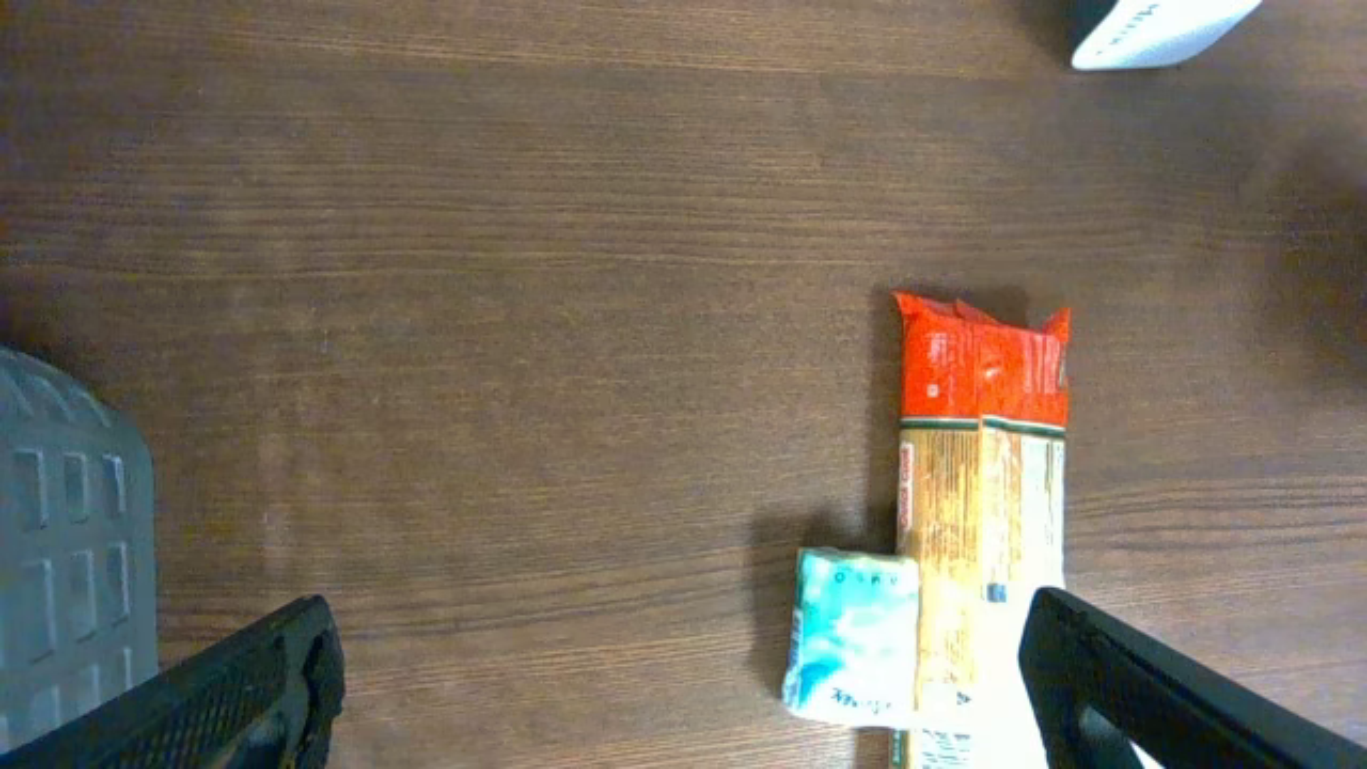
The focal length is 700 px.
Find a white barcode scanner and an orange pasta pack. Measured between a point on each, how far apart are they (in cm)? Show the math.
White barcode scanner: pixel (1141, 33), depth ≈ 37.1 cm
Orange pasta pack: pixel (985, 381), depth ≈ 33.2 cm
Gap across the image ≈ 21.5 cm
Depth gap = 37.1 - 33.2 = 3.9 cm
Straight-line distance = sqrt(gap across the image^2 + depth gap^2) = sqrt(21.5^2 + 3.9^2) = 21.9 cm
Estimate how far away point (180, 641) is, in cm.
28.9
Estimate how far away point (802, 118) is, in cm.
36.9
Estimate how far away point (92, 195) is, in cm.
30.3
